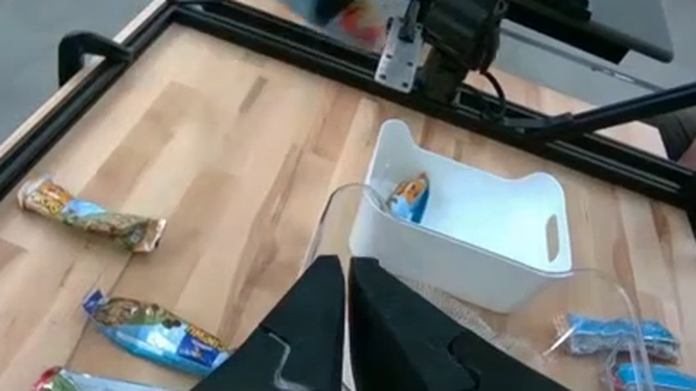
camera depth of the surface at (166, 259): 0.482 m
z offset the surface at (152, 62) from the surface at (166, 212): 0.137 m
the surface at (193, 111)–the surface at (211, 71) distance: 0.081 m
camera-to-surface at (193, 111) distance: 0.619 m
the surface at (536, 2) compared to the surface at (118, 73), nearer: The surface at (118, 73)
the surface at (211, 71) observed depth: 0.676 m
